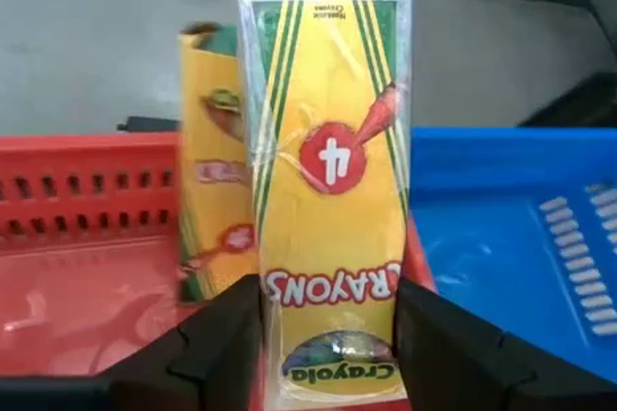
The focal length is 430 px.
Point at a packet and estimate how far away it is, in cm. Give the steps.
Position in the image: (325, 36)
Edges: (252, 201), (406, 196)
Apparent span = √((406 - 252)² + (201 - 196)²) = 154 px
Physical span ≈ 3.7 cm
Depth = focal length · physical span / apparent span = 430 · 3.7 / 154 = 10.3 cm
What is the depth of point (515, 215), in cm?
24.0
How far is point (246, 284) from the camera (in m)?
0.098
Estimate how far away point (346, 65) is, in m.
0.098
